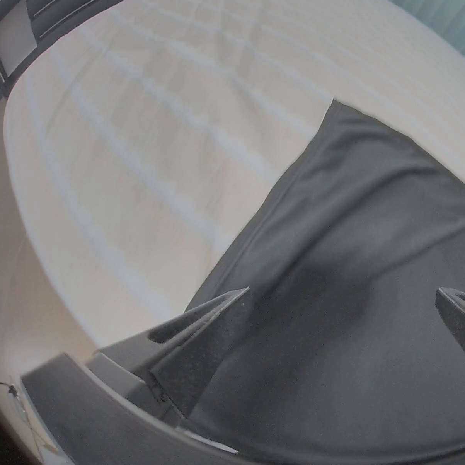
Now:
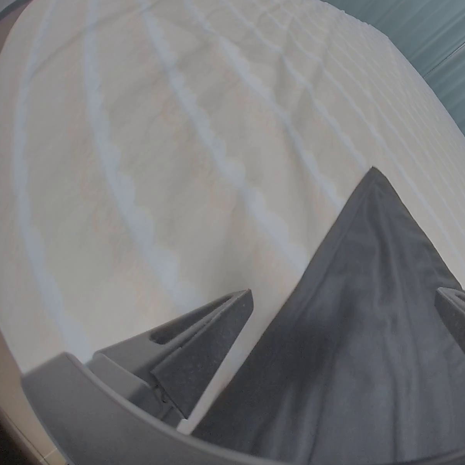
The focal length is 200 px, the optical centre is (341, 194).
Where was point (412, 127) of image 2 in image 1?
[370, 45]
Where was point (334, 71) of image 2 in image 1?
[273, 23]
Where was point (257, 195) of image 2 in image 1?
[220, 129]
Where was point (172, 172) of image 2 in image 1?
[161, 135]
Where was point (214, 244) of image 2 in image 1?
[196, 166]
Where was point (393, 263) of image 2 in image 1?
[352, 153]
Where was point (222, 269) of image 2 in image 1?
[204, 179]
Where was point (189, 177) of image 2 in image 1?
[173, 134]
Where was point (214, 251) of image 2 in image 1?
[197, 170]
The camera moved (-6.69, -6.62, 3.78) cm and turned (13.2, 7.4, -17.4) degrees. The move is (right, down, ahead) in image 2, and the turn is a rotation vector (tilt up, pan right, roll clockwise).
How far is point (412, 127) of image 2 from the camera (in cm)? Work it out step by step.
Match in image 1: (370, 45)
Lens distortion: too large to triangulate
Estimated depth: about 44.3 cm
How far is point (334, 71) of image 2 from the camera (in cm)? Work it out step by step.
Match in image 1: (273, 23)
Lens distortion: too large to triangulate
Estimated depth: about 32.1 cm
